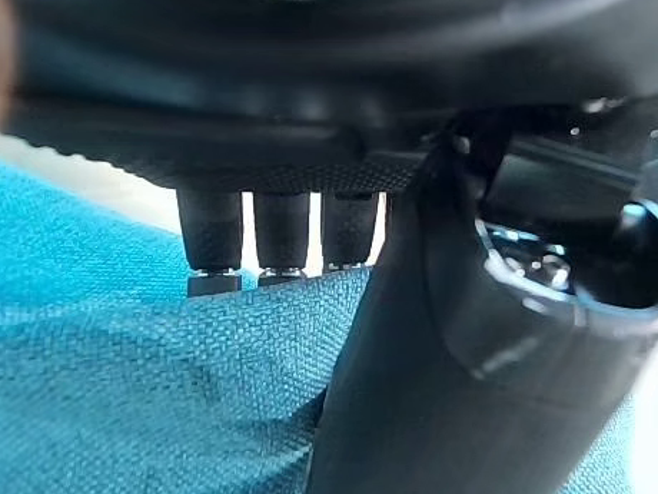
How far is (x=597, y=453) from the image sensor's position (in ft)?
0.407

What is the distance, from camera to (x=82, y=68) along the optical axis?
0.206 feet

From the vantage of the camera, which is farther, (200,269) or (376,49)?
(200,269)

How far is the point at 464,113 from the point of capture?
0.064 meters

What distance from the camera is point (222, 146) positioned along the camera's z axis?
0.071 metres

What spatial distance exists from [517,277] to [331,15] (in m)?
0.042

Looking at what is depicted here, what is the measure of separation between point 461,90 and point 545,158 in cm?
1.5

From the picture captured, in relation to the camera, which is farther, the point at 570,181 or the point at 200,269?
the point at 200,269

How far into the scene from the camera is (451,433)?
0.243 ft

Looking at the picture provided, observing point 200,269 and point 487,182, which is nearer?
point 487,182

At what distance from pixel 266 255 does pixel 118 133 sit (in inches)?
2.15

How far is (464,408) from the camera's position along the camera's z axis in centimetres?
7.1

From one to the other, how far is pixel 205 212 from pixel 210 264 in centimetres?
1.8

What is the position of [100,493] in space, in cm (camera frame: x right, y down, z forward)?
(-4.9, 5.2, 9.5)

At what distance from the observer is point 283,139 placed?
2.74 inches

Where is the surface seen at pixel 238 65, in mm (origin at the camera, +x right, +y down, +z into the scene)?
(-12, -25, 59)

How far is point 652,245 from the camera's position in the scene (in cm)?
6.5

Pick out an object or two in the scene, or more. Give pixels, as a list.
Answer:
- blue cloth (72, 423)
